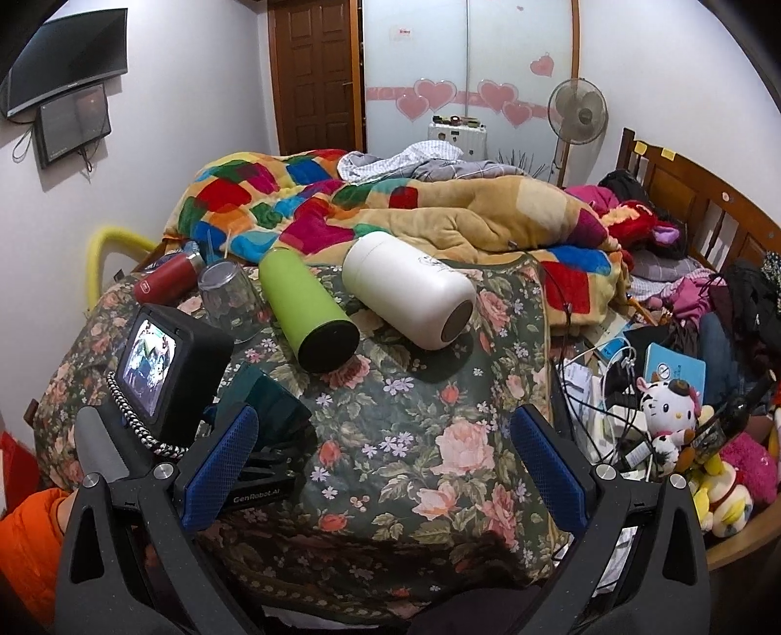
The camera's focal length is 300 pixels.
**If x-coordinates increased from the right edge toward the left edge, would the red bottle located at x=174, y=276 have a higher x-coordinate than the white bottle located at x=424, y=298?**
yes

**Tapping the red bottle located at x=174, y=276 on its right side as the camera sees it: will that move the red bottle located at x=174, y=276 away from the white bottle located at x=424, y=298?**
yes

